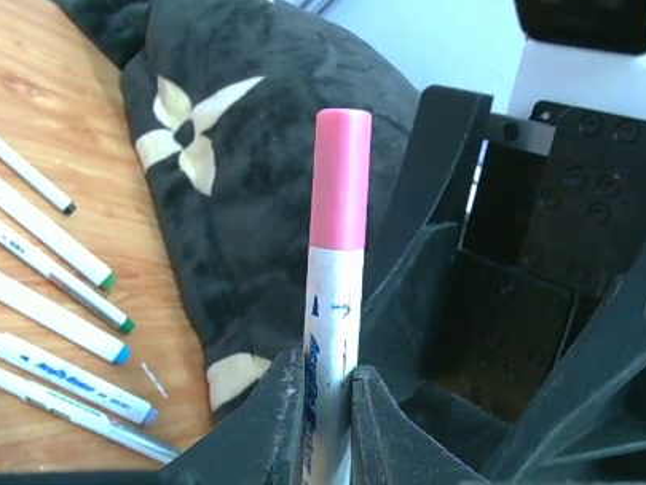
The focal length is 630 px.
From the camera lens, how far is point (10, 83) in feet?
1.558

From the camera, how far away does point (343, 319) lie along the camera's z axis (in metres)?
0.136

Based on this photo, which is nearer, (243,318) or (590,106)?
(590,106)

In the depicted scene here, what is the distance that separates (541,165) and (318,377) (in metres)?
0.100

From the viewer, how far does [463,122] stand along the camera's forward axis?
18.4 centimetres

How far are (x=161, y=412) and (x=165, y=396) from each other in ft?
0.046

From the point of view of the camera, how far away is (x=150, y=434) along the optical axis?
1.147ft

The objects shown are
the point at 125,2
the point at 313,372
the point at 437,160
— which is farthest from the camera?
the point at 125,2

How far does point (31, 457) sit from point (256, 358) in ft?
0.497

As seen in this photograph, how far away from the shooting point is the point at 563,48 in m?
0.187

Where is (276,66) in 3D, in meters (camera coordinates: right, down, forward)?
(-0.037, -0.142, 0.519)

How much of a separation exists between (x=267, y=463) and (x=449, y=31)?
0.775 metres

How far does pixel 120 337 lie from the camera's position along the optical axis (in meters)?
0.385

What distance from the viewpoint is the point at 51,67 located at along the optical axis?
0.538 meters

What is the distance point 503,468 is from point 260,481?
7.5 centimetres

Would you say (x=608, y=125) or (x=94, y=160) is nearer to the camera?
(x=608, y=125)

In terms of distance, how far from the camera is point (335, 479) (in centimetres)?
14.1

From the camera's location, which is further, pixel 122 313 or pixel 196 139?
pixel 196 139

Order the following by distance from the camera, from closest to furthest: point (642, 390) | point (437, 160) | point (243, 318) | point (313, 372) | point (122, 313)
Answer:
point (313, 372) < point (642, 390) < point (437, 160) < point (122, 313) < point (243, 318)

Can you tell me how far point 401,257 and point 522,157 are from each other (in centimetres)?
5.2

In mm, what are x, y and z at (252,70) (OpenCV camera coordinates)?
(-57, -138, 522)

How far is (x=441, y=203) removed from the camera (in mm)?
183

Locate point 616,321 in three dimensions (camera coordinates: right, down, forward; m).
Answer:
(0.068, 0.018, 0.142)
